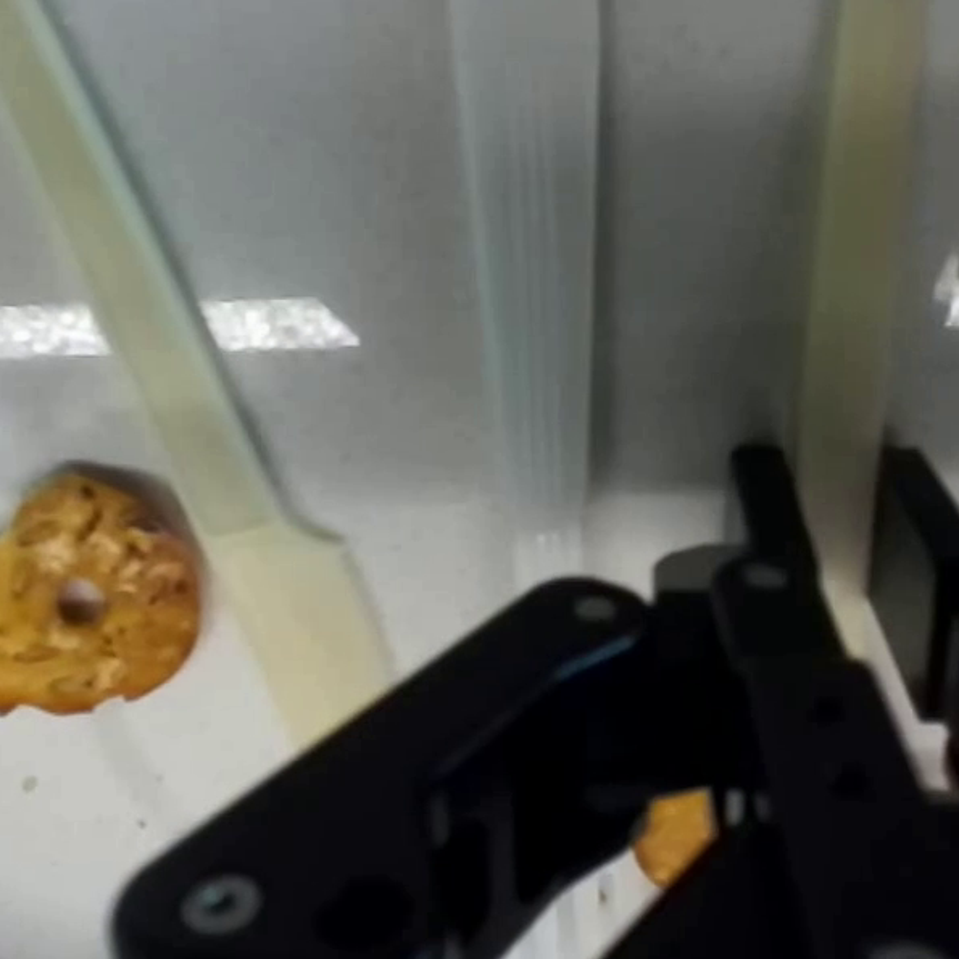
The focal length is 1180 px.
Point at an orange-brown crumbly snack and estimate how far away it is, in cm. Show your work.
Pixel: (47, 656)
Edge pixels: (1, 534), (126, 699)
Apparent size = sqrt((126 - 1)**2 + (699 - 534)**2) = 207 px
True size ~ 2.9 cm
Depth = focal length * true size / apparent size = 1180 * 2.9 / 207 = 16.5 cm
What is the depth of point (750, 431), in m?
0.165
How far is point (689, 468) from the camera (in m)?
0.166
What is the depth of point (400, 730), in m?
0.101
